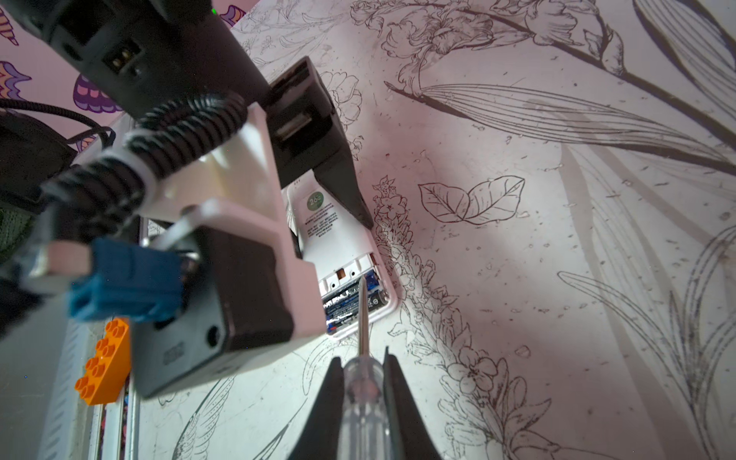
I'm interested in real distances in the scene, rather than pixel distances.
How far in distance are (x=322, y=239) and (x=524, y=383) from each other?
0.138 metres

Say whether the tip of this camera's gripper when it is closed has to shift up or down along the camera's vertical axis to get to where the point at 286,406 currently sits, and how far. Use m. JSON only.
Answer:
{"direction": "down", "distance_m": 0.062}

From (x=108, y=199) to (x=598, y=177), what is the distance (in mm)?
210

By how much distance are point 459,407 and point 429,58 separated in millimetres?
252

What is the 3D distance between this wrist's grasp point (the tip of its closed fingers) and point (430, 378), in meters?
0.069

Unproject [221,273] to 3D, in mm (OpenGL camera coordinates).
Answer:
(-33, -11, -62)

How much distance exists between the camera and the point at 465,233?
0.164 meters

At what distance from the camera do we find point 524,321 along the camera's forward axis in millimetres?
135

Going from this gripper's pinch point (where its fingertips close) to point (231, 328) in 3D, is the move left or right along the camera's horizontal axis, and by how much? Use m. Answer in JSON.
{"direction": "left", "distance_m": 0.027}

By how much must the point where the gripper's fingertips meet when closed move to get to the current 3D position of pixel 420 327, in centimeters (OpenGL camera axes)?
(3.6, -0.7, -6.1)

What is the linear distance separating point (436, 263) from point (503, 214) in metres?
0.049

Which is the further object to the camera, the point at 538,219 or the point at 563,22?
the point at 563,22

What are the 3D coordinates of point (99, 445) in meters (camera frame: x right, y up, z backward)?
(-0.233, -0.184, -0.230)

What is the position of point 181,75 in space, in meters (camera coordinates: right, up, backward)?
(-0.068, 0.053, -0.098)

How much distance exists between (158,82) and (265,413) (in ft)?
0.615

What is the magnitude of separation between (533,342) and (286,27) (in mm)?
457

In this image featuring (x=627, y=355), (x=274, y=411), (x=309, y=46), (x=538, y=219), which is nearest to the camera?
(x=627, y=355)

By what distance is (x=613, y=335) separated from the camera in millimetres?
120

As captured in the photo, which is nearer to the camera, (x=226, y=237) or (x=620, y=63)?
(x=226, y=237)

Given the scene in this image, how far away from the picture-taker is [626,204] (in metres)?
0.136

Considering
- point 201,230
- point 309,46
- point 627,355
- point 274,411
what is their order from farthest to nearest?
point 309,46
point 274,411
point 627,355
point 201,230

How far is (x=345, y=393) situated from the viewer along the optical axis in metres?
0.072

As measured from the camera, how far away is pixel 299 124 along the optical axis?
11.6 cm

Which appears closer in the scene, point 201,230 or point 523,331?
point 201,230

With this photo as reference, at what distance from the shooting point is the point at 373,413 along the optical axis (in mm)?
68

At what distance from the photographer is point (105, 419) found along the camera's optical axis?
23.9cm

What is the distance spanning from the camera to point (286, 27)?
385 mm
